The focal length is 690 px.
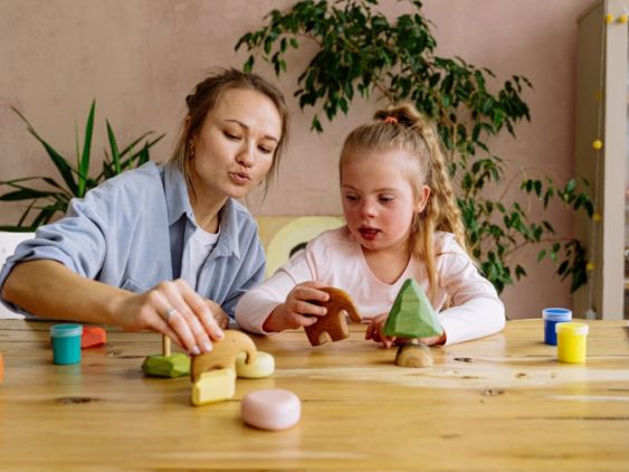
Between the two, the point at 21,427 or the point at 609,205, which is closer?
the point at 21,427

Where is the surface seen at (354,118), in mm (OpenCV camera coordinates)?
(200, -589, 3439)

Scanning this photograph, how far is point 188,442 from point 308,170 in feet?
8.90

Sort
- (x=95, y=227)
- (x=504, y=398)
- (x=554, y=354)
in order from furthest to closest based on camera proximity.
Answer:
1. (x=95, y=227)
2. (x=554, y=354)
3. (x=504, y=398)

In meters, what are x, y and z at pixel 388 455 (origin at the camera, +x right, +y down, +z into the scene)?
(0.09, 0.26, 0.80)

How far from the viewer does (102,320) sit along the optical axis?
1.16 meters

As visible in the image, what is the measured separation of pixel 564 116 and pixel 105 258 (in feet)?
8.33

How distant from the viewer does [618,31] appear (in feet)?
9.66

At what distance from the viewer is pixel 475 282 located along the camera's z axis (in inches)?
65.1

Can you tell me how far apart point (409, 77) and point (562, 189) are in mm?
942

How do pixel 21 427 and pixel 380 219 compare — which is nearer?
pixel 21 427

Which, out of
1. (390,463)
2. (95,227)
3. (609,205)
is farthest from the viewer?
(609,205)

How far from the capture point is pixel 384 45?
3101mm

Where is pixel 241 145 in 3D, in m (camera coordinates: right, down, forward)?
(-0.19, -0.23, 1.75)

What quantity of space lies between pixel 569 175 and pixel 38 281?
9.27 ft

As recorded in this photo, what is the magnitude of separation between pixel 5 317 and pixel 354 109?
197 centimetres

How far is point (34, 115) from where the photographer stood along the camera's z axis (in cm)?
347

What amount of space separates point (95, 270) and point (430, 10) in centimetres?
243

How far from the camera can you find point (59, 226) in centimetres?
148

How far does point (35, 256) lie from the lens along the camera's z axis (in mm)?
1315

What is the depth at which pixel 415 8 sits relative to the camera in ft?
11.1

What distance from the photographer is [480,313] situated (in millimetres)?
1441

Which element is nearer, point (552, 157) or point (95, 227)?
point (95, 227)
